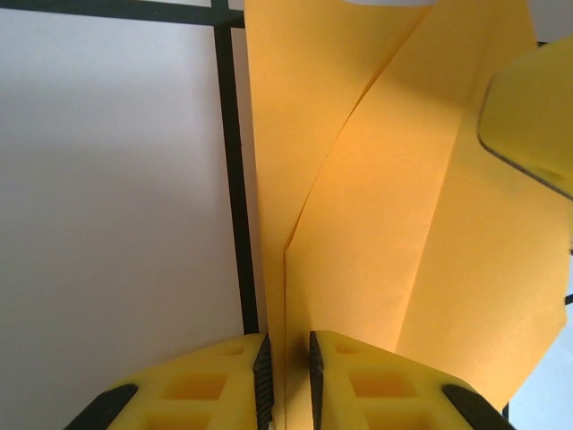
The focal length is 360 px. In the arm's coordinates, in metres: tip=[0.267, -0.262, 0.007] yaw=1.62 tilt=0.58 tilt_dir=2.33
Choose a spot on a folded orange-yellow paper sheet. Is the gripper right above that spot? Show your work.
Folded orange-yellow paper sheet: at (377, 224)
Going straight down, the gripper lands at: (290, 346)
Gap right in the image ~ 0.026 m
Gap up in the image ~ 0.032 m
Image right, in the arm's axes = (cos(yaw), sin(yaw)) = (cos(1.62), sin(1.62)) = (-0.049, 0.999)
Image up, in the arm's axes = (-sin(yaw), cos(yaw)) = (-0.999, -0.049)
Move = gap right * image right + gap up * image up = 0.026 * (-0.049, 0.999) + 0.032 * (-0.999, -0.049) = (-0.033, 0.024) m
New position = tip + move = (0.267, -0.262) + (-0.033, 0.024) = (0.234, -0.238) m
Length of the move = sqrt((-0.033)**2 + 0.024**2) = 0.041 m
Lined up (within 0.02 m)? 0.041 >= 0.02, so no
